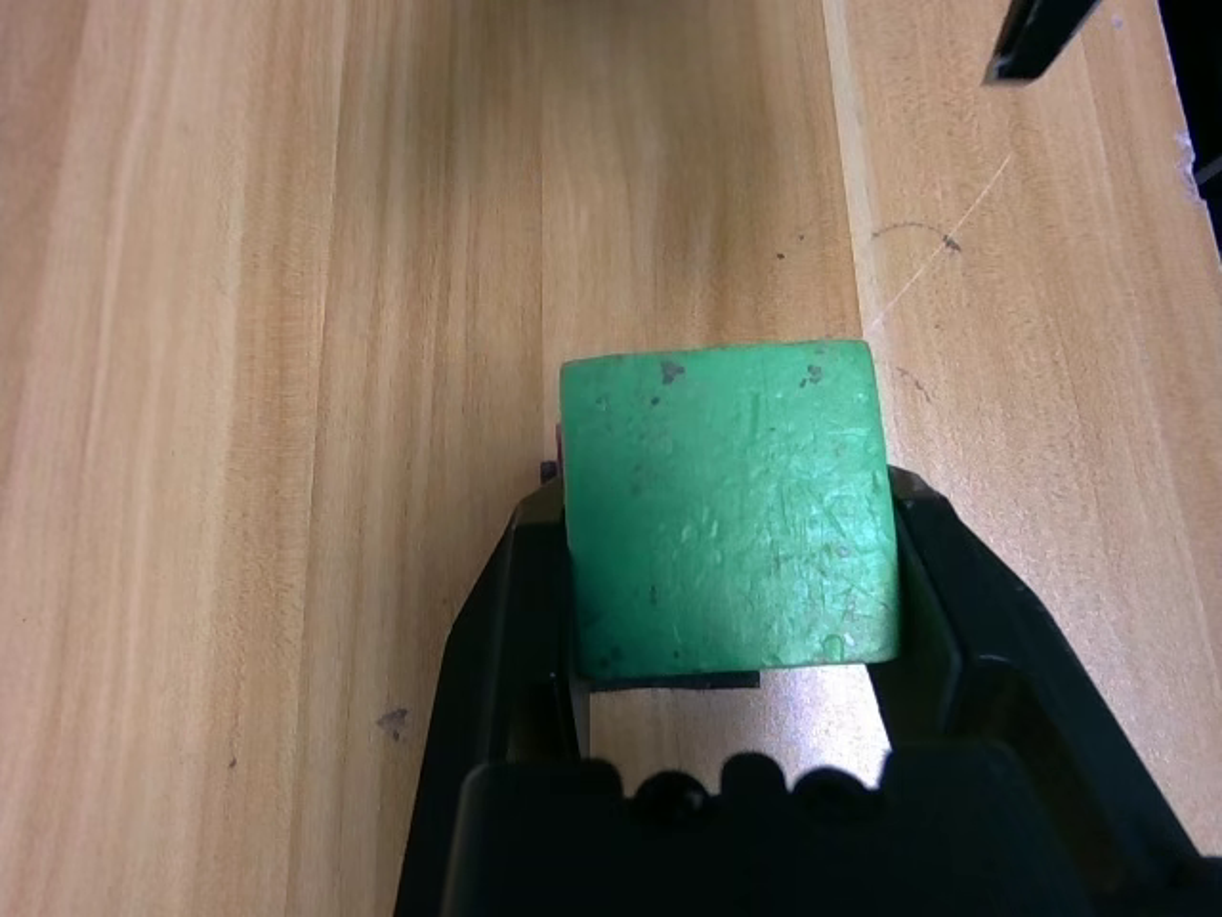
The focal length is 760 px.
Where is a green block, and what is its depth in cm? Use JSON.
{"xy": [732, 524], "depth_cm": 10.0}
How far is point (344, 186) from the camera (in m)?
0.209
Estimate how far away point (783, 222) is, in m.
0.202
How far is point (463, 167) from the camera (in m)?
0.209
